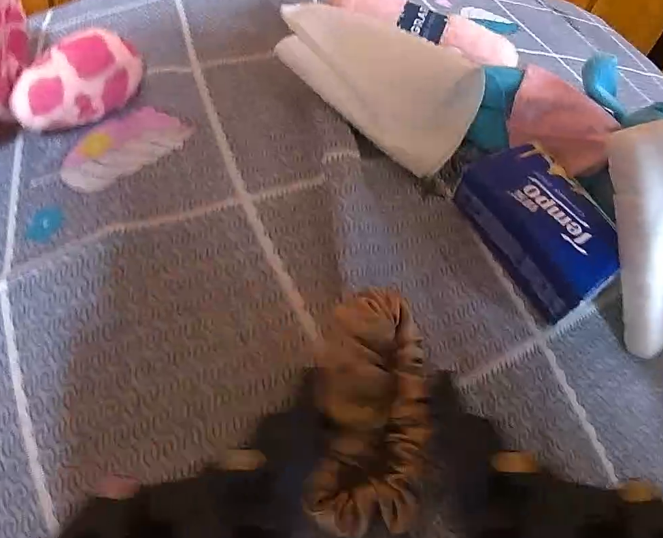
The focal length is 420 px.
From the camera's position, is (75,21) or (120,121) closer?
(120,121)

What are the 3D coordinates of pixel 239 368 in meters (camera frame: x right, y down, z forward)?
(-0.030, 0.032, 0.129)

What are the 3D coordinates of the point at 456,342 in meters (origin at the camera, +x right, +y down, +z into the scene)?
(0.046, 0.027, 0.147)

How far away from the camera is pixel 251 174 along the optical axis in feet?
0.575

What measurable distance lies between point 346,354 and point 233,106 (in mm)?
145

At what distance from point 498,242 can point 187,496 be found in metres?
0.148

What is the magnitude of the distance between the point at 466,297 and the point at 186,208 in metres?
0.117

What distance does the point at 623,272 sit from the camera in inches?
5.56

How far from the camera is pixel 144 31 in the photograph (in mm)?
225

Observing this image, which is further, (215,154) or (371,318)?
(215,154)

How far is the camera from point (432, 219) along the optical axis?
17.7cm

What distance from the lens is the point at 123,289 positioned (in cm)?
13.7

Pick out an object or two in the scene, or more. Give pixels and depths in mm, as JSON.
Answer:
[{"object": "grey checked mat", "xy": [121, 287], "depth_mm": 137}]

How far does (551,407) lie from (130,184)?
19.2 cm

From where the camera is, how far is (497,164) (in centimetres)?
16.3

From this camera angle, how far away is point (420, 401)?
10.9 cm

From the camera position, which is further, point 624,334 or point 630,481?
point 624,334

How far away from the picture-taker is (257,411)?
0.402 ft
